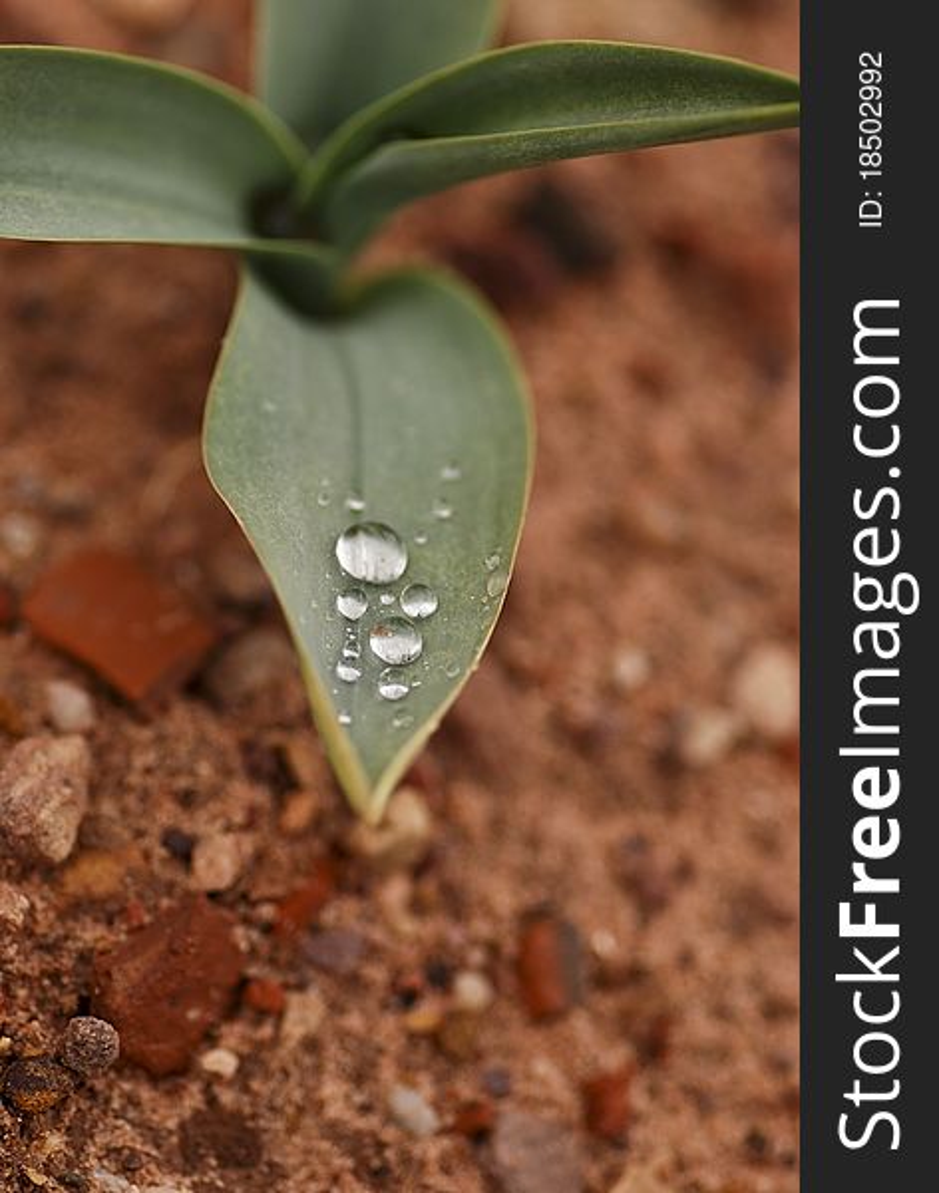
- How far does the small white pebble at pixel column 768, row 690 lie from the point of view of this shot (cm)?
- roughly 27.3 centimeters
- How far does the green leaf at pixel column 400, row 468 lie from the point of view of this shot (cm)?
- roughly 22.8 centimeters
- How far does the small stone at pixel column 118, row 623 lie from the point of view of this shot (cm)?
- roughly 24.1 centimeters
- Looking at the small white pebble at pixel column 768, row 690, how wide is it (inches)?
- roughly 0.3 inches
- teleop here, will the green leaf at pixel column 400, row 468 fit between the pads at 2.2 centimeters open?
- no
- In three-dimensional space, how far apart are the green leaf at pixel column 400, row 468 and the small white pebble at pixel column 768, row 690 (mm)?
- roughly 70 millimeters
